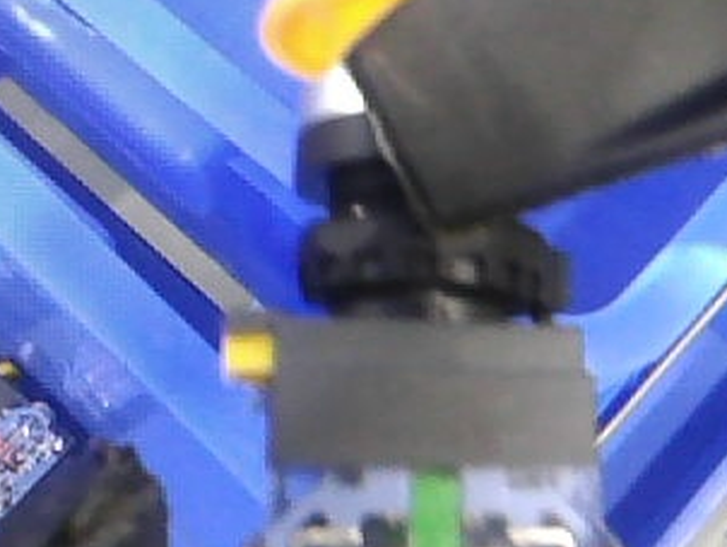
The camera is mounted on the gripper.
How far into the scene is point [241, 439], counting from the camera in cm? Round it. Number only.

24

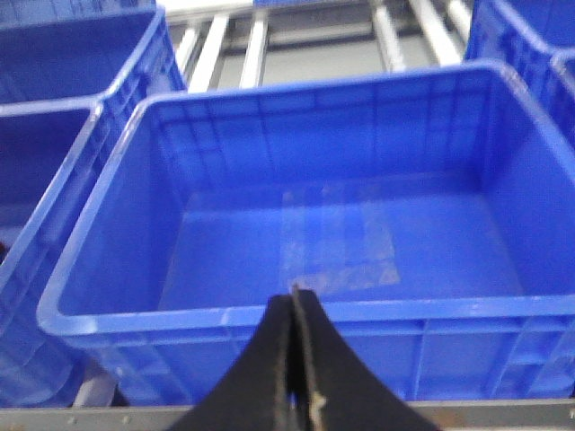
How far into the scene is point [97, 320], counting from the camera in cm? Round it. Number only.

32

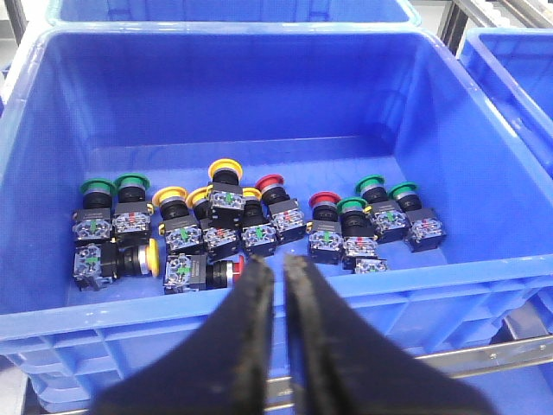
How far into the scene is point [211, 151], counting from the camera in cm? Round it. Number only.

55

